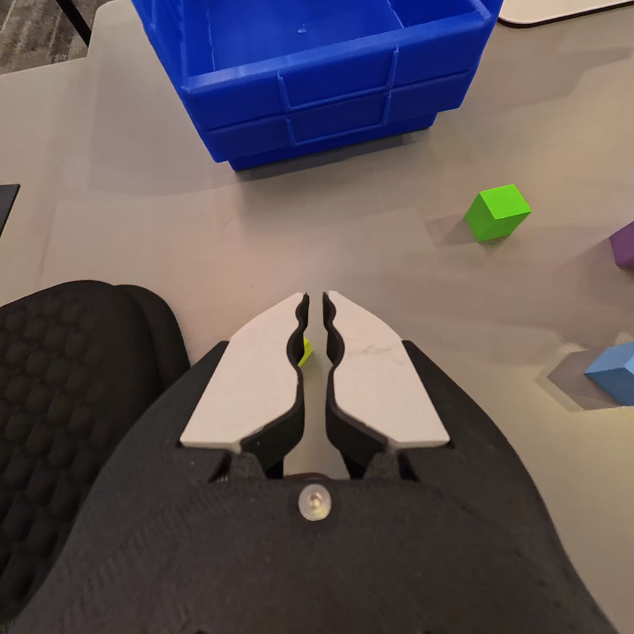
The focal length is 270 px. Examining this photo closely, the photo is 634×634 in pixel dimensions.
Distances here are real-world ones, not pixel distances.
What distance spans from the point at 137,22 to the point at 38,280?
15.03 inches

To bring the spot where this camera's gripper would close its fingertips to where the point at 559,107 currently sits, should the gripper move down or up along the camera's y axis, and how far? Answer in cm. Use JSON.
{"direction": "up", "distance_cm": 17.9}

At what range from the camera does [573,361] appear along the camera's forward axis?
0.544 feet

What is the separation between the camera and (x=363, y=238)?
0.210 m

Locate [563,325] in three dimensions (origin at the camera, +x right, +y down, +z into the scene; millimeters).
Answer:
(161, 6, 174)

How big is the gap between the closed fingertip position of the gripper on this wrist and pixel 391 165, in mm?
165

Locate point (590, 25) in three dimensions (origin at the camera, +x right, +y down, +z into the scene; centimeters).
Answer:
(28.4, -30.3, 27.6)

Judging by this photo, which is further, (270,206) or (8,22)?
(8,22)

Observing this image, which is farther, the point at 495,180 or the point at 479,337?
the point at 495,180

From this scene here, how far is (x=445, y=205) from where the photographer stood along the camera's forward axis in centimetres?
21.4

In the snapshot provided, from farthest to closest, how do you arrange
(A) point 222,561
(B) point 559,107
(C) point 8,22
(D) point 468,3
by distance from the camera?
(C) point 8,22 → (B) point 559,107 → (D) point 468,3 → (A) point 222,561

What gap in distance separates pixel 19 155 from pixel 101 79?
129 millimetres

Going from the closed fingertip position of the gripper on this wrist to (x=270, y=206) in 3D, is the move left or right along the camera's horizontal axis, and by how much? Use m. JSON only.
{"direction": "left", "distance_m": 0.040}

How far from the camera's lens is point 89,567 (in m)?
0.044

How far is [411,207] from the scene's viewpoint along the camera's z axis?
0.216m

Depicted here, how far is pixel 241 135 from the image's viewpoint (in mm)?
197

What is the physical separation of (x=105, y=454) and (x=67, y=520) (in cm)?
3.0

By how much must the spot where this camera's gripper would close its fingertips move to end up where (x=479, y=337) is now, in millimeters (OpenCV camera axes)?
(108, 24, 33)

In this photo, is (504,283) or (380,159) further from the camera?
(380,159)

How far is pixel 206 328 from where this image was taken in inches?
7.62

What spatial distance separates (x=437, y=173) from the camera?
226 millimetres

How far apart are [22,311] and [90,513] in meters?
0.183

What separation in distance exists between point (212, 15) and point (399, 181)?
27.9 centimetres

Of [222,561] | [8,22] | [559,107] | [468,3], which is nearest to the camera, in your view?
[222,561]

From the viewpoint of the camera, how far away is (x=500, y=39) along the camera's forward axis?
0.920 ft

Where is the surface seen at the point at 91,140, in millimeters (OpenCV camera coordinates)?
(-233, -183, 276)

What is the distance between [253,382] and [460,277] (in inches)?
6.82
